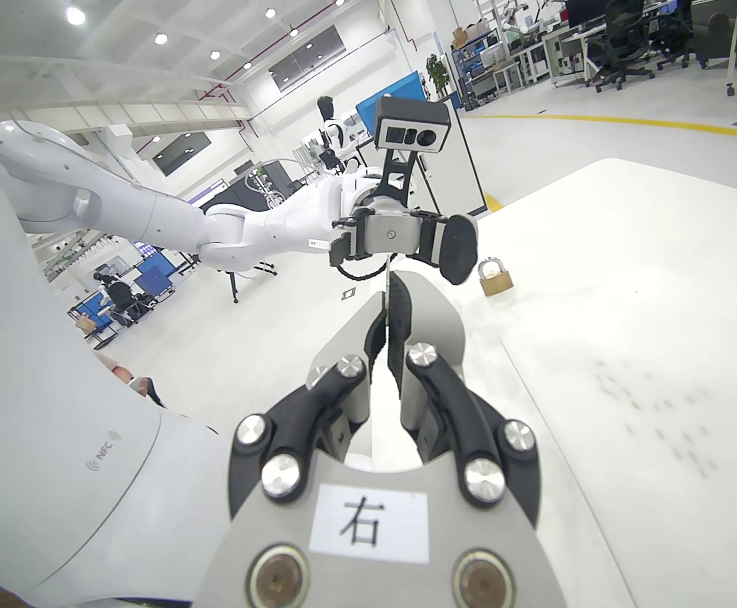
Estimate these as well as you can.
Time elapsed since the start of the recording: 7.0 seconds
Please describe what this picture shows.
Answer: The picture shows a robotic gripper in the foreground facing a white table with a padlock on it, with a second white robotic arm and a bright workshop or laboratory beyond.
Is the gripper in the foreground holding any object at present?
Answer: No, the gripper in the foreground is not holding anything.
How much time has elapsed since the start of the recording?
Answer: The time elapsed since the start of the recording is 7.0 seconds.
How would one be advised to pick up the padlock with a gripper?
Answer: It is advisable to grasp the padlock firmly by opposite sides of its body and lift it slowly.
Is point (644, 77) or is point (162, 201) the farther one from the camera?
Answer: Point (644, 77)
